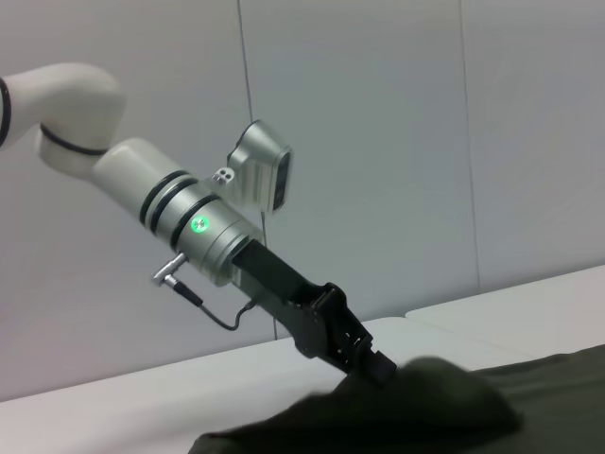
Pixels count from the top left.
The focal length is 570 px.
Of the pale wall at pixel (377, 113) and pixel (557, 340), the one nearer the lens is pixel (557, 340).
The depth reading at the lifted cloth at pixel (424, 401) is 494 mm.
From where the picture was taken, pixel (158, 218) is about 470 mm away.
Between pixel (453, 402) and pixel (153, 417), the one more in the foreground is pixel (453, 402).
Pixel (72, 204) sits 730 mm from the camera.
